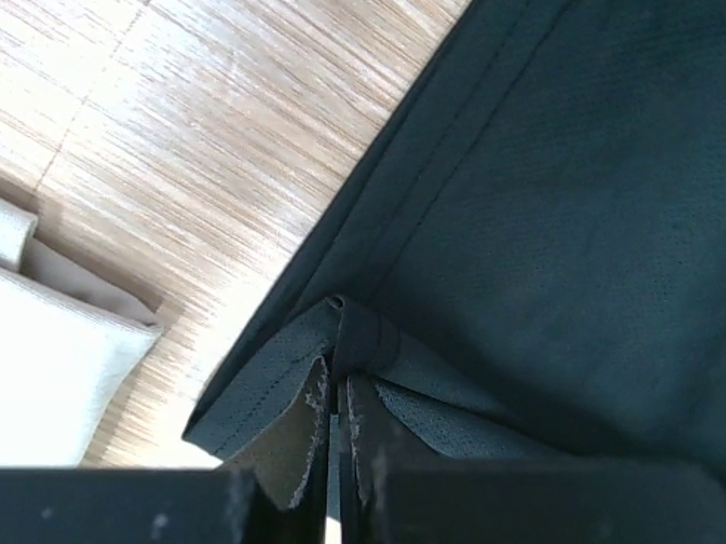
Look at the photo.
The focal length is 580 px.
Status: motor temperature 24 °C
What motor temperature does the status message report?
24 °C
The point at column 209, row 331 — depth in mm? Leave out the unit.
178
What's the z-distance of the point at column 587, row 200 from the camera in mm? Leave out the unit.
147
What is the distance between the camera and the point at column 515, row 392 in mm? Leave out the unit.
179
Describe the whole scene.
A dark piece of fabric with stitched hems lies across a light wood-grain surface, with part of it bunched up at the tips of a dark gripper. A white or pale fabric item with folded edges sits on the left.
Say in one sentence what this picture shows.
A dark gripper is at the edge of a dark, stitched piece of fabric lying on a light wood-grain surface.
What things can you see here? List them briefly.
A dark green or black cloth, a white or pale fabric item, a wood-grain surface and a dark gripper are in view.
